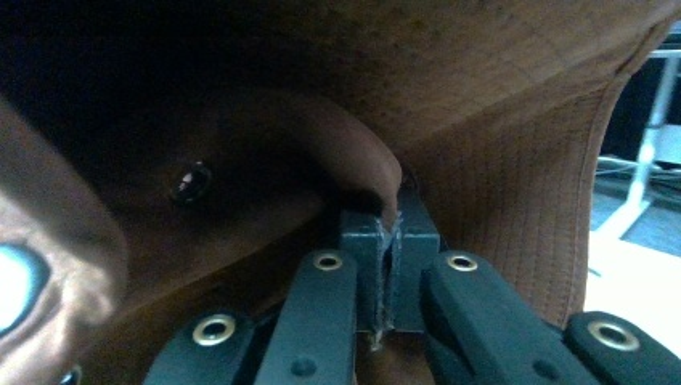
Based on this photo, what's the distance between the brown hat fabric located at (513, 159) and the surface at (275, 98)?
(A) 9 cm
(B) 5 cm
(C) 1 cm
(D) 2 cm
(A) 9 cm

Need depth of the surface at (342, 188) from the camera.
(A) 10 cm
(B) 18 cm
(A) 10 cm

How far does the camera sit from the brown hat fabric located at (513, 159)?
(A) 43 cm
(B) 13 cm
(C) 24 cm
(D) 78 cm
(B) 13 cm

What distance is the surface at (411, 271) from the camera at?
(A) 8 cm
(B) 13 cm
(A) 8 cm

